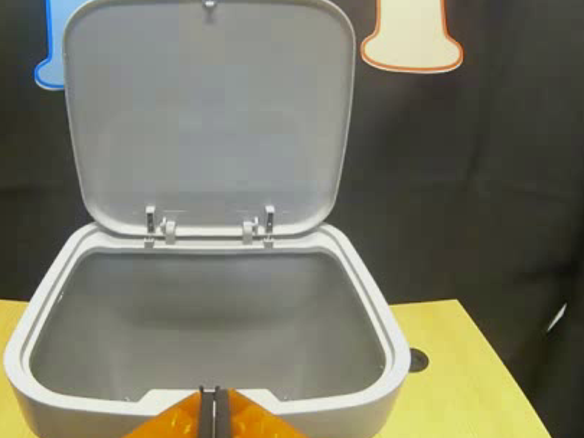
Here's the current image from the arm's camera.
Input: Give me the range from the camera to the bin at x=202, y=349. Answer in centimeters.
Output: 38.7 centimeters.
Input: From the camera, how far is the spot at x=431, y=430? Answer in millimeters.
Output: 470 millimeters.
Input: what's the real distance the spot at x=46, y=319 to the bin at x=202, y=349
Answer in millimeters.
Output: 190 millimeters.
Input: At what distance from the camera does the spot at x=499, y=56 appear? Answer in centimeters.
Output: 64.0 centimeters.
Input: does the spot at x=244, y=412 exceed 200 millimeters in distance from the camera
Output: No.
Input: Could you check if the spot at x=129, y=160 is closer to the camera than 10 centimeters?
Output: No.
